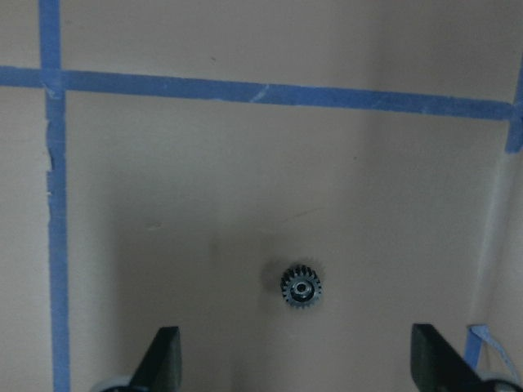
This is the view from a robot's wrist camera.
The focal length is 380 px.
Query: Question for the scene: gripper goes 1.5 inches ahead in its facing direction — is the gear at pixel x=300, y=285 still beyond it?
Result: yes
